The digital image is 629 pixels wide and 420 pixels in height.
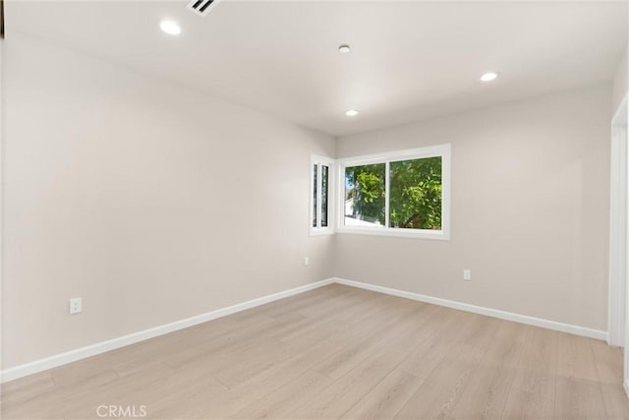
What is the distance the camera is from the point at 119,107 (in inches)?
101

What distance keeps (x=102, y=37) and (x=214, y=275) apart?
236 centimetres

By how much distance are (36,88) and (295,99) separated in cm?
221

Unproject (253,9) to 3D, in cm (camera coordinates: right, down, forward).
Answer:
(-39, -126, 182)

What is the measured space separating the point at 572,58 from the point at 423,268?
2654mm

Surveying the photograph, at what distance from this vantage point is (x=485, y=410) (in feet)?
5.93

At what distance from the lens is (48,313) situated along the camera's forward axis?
2.22 meters

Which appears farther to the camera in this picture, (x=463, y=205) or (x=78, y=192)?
(x=463, y=205)

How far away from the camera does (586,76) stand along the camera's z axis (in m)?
2.65

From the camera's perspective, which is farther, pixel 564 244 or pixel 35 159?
pixel 564 244

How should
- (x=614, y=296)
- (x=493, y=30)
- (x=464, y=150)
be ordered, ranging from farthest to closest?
(x=464, y=150)
(x=614, y=296)
(x=493, y=30)

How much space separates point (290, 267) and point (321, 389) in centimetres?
223

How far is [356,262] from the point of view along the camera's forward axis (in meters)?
4.67

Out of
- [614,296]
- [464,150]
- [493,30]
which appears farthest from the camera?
[464,150]

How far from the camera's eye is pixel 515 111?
3.27 metres

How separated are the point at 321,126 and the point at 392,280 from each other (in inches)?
99.6

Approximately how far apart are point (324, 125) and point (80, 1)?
9.84 feet

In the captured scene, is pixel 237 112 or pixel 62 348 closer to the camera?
pixel 62 348

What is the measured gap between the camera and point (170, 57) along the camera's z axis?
94.7 inches

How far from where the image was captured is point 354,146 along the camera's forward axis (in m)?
4.76

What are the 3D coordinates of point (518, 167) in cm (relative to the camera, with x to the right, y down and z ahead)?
(230, -48, 326)

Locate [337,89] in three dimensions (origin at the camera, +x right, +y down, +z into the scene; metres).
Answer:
(0.24, -1.25, 2.99)

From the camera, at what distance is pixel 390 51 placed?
7.48 ft
